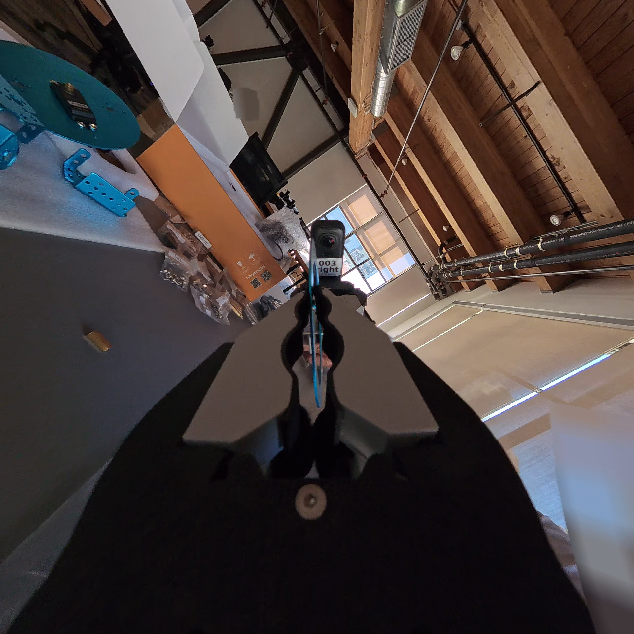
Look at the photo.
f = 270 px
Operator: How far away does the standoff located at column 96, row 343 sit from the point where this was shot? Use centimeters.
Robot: 18.2
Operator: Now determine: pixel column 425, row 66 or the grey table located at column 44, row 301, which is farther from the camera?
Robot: pixel column 425, row 66
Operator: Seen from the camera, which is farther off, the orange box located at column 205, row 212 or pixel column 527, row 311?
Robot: pixel column 527, row 311
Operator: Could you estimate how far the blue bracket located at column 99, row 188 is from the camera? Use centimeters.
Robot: 25.3
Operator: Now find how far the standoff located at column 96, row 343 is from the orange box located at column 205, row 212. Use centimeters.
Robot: 32.8
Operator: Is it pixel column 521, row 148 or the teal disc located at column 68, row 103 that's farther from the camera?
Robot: pixel column 521, row 148
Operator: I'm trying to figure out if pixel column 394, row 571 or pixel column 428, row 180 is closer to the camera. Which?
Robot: pixel column 394, row 571
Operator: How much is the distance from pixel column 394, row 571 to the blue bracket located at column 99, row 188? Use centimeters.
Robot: 34.4
